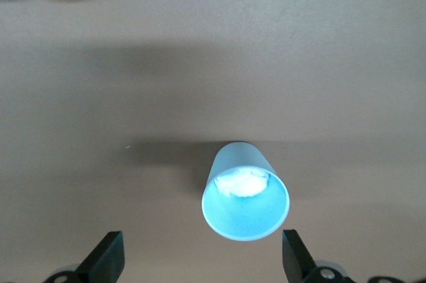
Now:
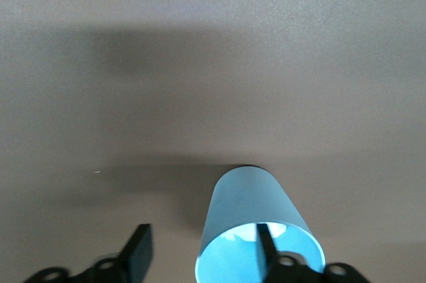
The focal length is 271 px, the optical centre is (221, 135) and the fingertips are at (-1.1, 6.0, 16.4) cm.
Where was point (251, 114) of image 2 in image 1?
[241, 103]
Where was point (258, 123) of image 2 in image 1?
[246, 110]
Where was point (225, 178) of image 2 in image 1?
[222, 150]
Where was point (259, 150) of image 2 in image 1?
[247, 130]
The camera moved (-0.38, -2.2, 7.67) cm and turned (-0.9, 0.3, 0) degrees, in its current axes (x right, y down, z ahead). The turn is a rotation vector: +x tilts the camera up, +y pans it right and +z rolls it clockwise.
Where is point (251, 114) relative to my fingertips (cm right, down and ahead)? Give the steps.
Match in image 1: (241, 103)
Lens distortion: small
With the camera's turn undone = (241, 103) rotated by (0.9, -0.3, 0) degrees = (240, 99)
Shift in y = 99 - 114 = -15 px
Pixels from centre = 99 - 135 = -36 px
Depth = (focal length * move down - pixels from centre * move ahead) / shift = (271 * (-2.2) - (-36) * 7.67) / (-15) = (-596.2 - (-276.12)) / (-15) = -320.08 / (-15) = 21.3 cm
Right of the camera = (x - centre x) * depth / focal length = (251 - 221) * 21.3 / 271 = 2.4 cm
Down from the camera = (y - centre y) * depth / focal length = (114 - 135) * 21.3 / 271 = -1.7 cm
From the fingertips = (right, down, depth) - fingertips = (2.4, -1.7, 21.3) - (-1.1, 6.0, 16.4) = (3.5, -7.7, 4.9) cm
Between the fingers? no
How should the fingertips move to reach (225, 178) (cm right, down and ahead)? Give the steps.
Match in image 1: (222, 150)
Lens distortion: small
With the camera's turn undone = (222, 150) rotated by (0.9, -0.3, 0) degrees = (221, 146)
Shift in y = 146 - 178 = -32 px
Pixels from centre = 146 - 135 = 11 px
Depth = (focal length * move down - pixels from centre * move ahead) / shift = (271 * (-2.2) - 11 * 7.67) / (-32) = (-596.2 - 84.37) / (-32) = -680.57 / (-32) = 21.3 cm
Right of the camera = (x - centre x) * depth / focal length = (225 - 221) * 21.3 / 271 = 0.3 cm
Down from the camera = (y - centre y) * depth / focal length = (178 - 135) * 21.3 / 271 = 3.4 cm
From the fingertips = (right, down, depth) - fingertips = (0.3, 3.4, 21.3) - (-1.1, 6.0, 16.4) = (1.4, -2.6, 4.9) cm
Between the fingers? no
